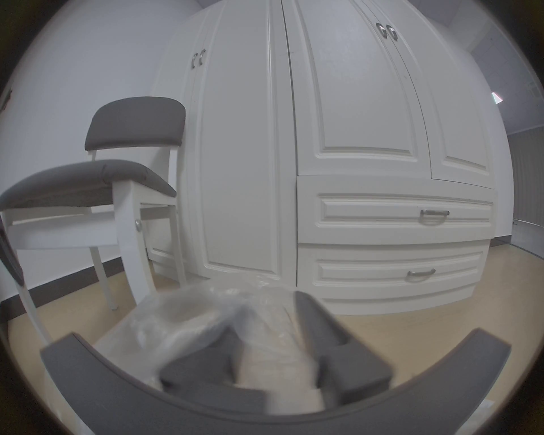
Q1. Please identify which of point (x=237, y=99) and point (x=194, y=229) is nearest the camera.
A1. That's point (x=237, y=99).

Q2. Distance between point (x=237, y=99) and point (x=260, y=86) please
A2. Best guess: 88 millimeters.

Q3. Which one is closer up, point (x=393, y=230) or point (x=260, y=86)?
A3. The nearer one is point (x=393, y=230).

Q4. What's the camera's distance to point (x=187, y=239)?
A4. Maybe 535 millimeters.

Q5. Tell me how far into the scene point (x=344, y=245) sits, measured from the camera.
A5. It's about 371 millimeters away.

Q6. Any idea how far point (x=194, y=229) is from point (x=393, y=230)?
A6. Looks like 642 millimeters.

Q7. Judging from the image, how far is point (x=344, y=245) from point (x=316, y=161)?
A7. Best guess: 239 millimeters.

